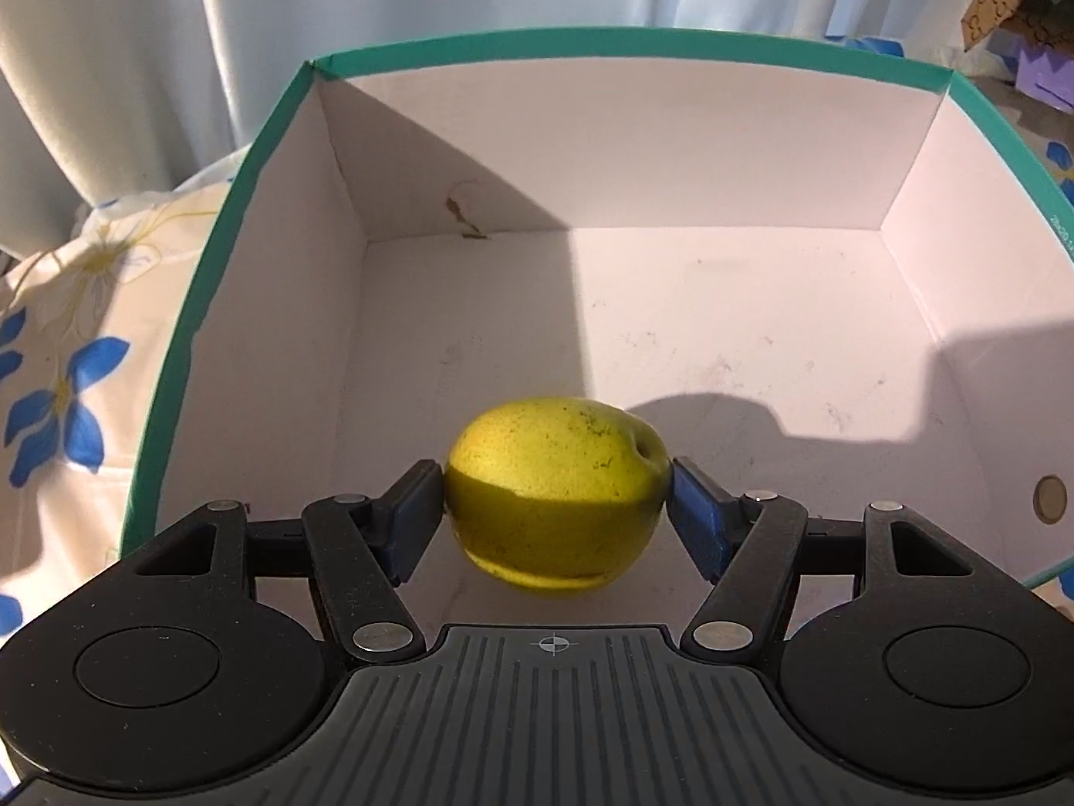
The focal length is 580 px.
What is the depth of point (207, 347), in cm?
13.0
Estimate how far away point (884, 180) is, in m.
0.249
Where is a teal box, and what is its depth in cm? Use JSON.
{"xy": [257, 252], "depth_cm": 16.0}
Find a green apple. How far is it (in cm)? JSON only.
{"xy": [556, 496], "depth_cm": 12.1}
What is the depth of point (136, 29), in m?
0.253
